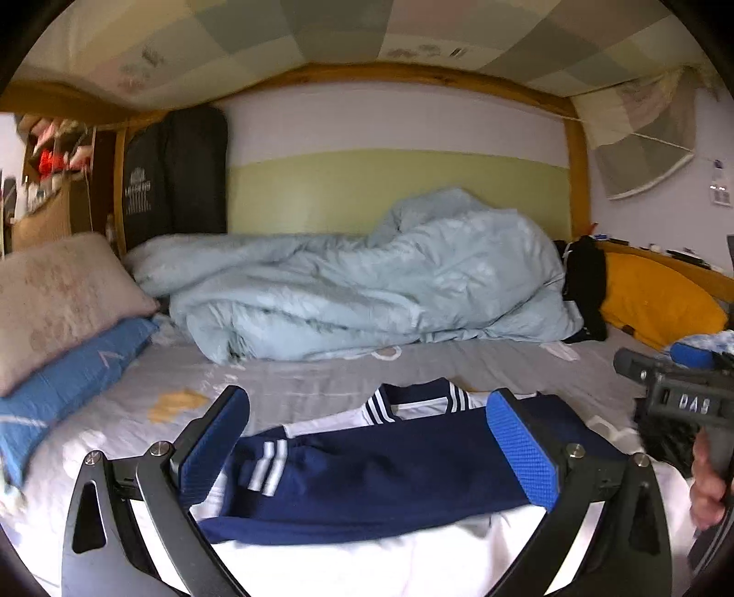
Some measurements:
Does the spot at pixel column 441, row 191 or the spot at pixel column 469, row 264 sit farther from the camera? The spot at pixel column 441, row 191
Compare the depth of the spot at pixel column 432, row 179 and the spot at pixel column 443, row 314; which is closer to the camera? The spot at pixel column 443, row 314
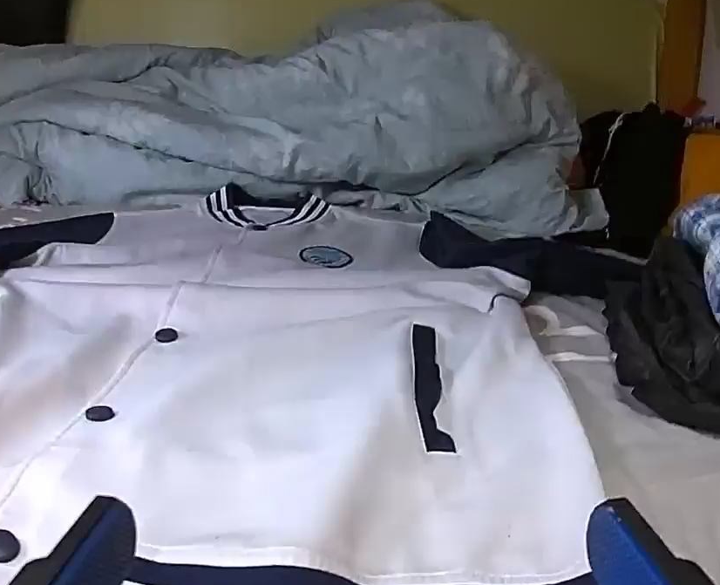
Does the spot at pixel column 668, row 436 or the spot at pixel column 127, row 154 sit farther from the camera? The spot at pixel column 127, row 154
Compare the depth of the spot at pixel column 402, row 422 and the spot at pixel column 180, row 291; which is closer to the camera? The spot at pixel column 402, row 422
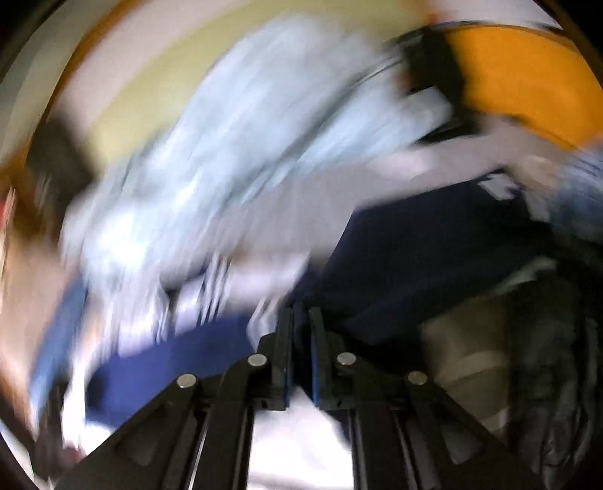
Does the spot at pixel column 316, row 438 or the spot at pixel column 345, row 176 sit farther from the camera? The spot at pixel column 345, row 176
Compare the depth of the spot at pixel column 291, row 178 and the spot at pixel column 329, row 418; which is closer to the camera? The spot at pixel column 329, row 418
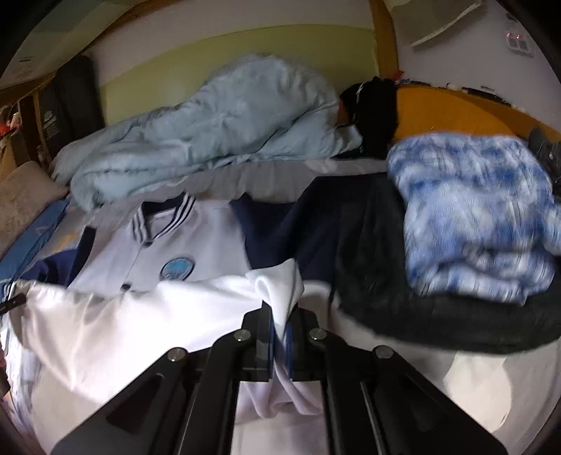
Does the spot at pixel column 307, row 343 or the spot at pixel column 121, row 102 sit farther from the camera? The spot at pixel column 121, row 102
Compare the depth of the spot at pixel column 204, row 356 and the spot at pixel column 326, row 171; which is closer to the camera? The spot at pixel column 204, row 356
